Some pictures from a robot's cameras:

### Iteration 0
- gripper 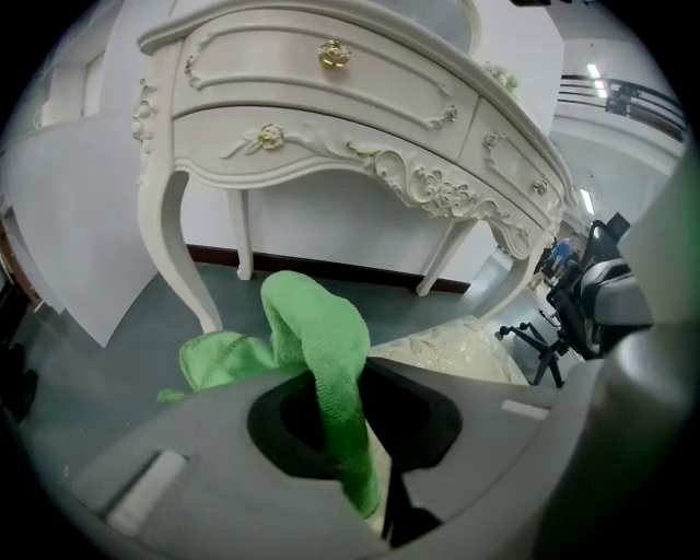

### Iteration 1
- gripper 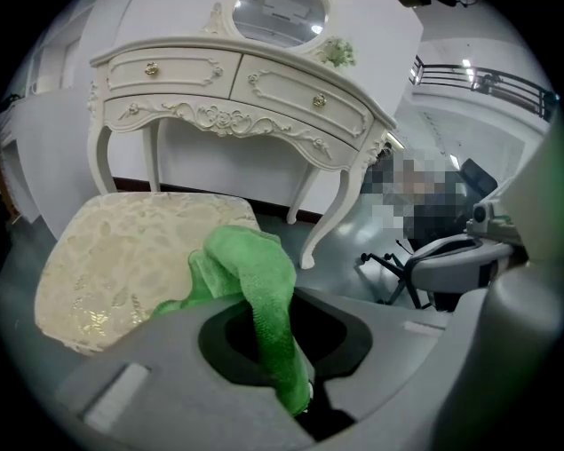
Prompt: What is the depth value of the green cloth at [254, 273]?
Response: 0.080m

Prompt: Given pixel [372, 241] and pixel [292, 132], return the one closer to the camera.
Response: pixel [292, 132]

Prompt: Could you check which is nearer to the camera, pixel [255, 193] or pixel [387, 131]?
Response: pixel [387, 131]

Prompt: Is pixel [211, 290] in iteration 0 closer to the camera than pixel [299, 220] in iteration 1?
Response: yep

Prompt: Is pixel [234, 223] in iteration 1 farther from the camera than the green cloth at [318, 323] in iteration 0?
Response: yep

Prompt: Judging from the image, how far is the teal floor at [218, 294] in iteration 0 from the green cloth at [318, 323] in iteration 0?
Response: 0.782m

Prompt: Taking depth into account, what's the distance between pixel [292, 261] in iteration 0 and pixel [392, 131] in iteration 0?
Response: 0.714m

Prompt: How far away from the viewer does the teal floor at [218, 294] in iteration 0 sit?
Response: 0.622m

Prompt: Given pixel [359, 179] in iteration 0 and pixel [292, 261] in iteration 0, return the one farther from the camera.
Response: pixel [292, 261] in iteration 0

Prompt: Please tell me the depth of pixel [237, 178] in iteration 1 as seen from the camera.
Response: 0.808m

